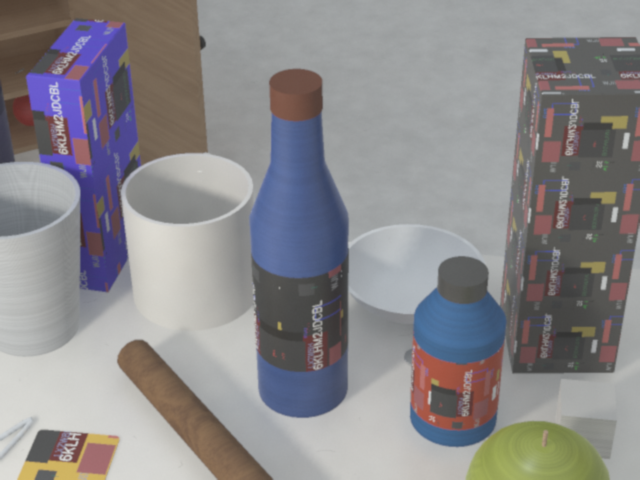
* **measured depth of the bowl near (400, 267) (metres):** 0.94
* **the cube near (589, 412) observed depth (metres):** 0.78
* **the bottle near (457, 356) range from camera (metres):** 0.76
* **the spot at (583, 429) distance to camera (metres):** 0.78
